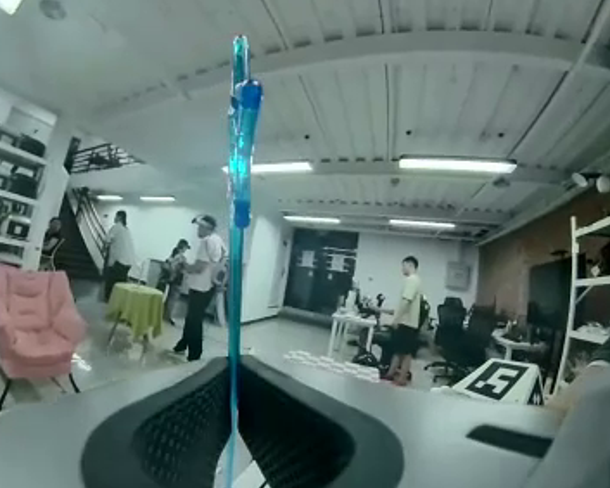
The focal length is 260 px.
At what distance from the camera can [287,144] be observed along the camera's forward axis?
3.382 m

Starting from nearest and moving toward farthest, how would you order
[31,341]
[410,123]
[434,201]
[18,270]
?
[31,341], [18,270], [410,123], [434,201]

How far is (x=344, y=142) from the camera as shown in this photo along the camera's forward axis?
10.607ft

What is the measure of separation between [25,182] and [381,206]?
568.1cm

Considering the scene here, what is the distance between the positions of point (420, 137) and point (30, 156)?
4158mm

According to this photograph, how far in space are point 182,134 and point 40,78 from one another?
6.282ft

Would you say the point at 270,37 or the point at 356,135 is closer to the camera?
the point at 270,37

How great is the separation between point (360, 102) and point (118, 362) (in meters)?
3.535

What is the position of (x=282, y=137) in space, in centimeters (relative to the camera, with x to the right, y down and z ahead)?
(-24.2, -135.3, 320.3)

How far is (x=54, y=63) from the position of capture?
146.1cm

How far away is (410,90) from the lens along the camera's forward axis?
7.206 feet

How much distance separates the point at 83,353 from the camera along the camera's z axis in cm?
188.3

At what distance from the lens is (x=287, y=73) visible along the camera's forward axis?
6.094 ft

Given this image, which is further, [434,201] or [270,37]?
[434,201]

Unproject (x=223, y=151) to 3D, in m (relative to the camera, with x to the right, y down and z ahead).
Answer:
(-1.135, -1.365, 3.541)

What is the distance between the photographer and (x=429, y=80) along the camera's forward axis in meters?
2.023

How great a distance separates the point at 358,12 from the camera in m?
1.450

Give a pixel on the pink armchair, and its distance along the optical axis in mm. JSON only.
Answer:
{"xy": [31, 314], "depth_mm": 1191}
